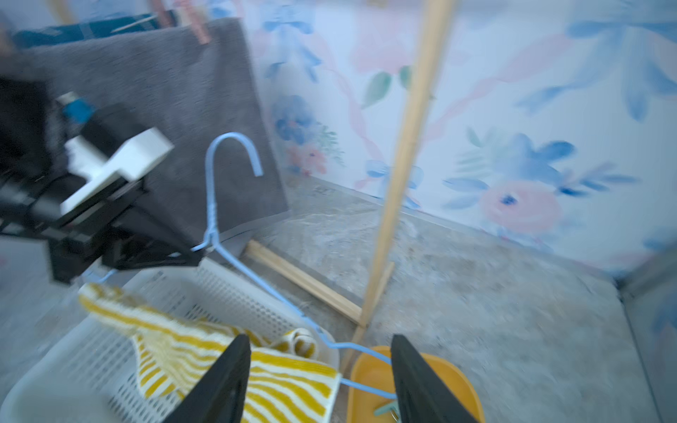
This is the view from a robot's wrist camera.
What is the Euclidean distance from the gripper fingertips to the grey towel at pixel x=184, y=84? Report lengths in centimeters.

44.8 cm

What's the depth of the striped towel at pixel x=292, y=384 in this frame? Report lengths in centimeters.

22.9 cm

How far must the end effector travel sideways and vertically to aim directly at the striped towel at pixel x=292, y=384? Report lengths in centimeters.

Left: 3.1 cm; down: 15.4 cm

